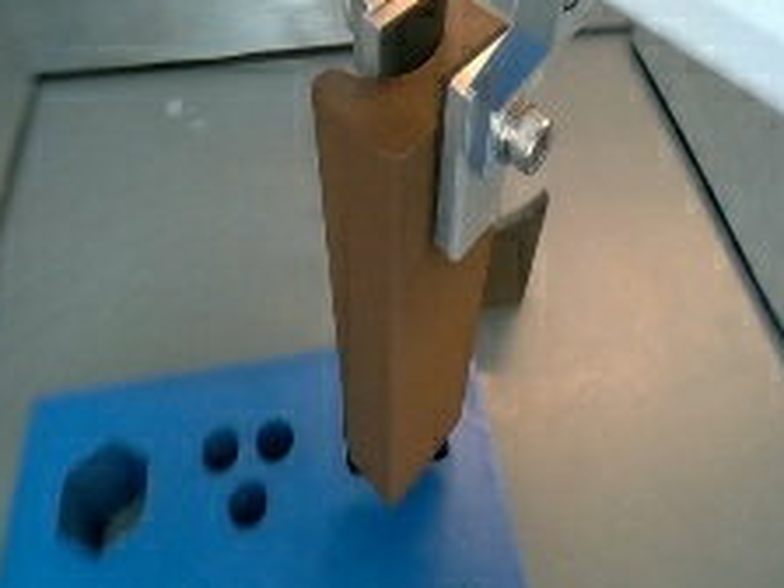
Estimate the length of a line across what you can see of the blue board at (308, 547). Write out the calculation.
Real span ~ 22.6 cm
Endpoints: (8, 547), (512, 547)
Span in the image = 512 - 8 = 504 px
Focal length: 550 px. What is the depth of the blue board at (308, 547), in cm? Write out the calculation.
Distance from the camera = focal length * real span / span in the image = 550 * 22.6 / 504 = 24.7 cm
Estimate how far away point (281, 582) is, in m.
0.240
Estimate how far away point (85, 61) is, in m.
0.473
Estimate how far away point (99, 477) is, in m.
0.275
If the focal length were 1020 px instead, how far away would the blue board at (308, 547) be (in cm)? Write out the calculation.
Distance from the camera = focal length * real span / span in the image = 1020 * 22.6 / 504 = 45.7 cm
